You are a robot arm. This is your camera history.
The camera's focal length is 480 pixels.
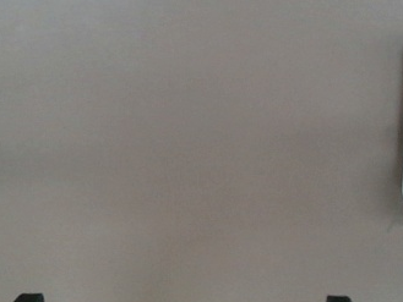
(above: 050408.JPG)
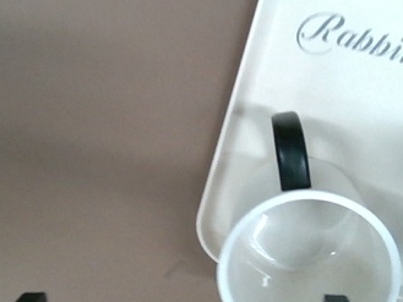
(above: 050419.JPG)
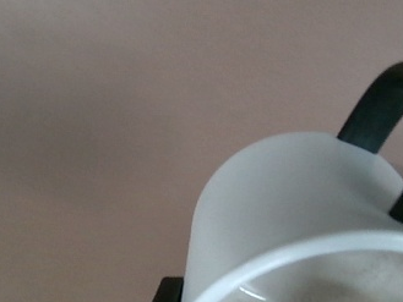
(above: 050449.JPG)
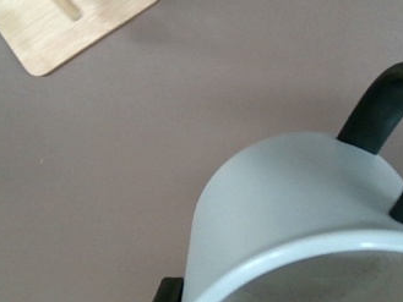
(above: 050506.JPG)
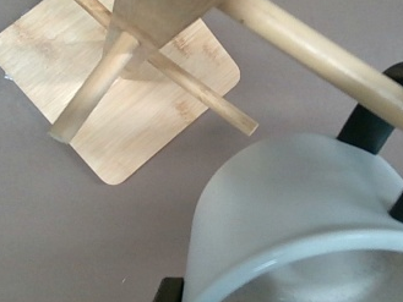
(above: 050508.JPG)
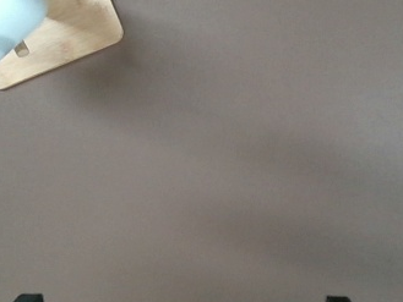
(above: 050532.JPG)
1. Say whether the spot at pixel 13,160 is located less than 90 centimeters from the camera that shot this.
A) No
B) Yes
B) Yes
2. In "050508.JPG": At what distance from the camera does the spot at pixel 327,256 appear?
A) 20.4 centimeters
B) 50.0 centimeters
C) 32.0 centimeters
A) 20.4 centimeters
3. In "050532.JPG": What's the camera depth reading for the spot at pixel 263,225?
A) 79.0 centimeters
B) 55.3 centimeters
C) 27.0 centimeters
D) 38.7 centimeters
B) 55.3 centimeters
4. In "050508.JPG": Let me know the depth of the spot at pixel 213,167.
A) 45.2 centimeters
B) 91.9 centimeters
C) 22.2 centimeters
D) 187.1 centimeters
A) 45.2 centimeters
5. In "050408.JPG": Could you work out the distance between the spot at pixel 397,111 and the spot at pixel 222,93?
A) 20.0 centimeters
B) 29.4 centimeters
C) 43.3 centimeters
A) 20.0 centimeters
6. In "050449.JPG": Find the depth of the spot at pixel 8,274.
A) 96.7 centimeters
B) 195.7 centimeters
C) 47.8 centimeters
C) 47.8 centimeters
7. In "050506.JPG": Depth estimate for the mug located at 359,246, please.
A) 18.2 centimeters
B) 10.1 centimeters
B) 10.1 centimeters
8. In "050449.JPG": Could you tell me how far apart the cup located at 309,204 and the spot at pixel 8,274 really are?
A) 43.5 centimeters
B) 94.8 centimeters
A) 43.5 centimeters
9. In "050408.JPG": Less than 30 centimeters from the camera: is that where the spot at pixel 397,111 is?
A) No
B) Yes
A) No
